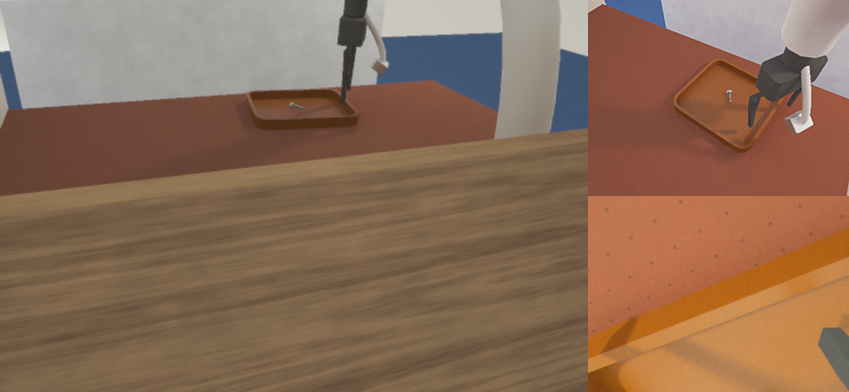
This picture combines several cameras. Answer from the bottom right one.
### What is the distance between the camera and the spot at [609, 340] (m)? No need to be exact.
Roughly 0.11 meters from the viewpoint.

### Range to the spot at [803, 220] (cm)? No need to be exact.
Roughly 10 centimeters from the viewpoint.

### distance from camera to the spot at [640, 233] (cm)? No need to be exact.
10 centimeters or so.

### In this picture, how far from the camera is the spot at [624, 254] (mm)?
Roughly 102 millimeters.

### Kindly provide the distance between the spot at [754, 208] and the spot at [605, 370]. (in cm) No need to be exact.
I'd say 13 centimeters.

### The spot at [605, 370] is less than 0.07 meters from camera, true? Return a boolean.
false

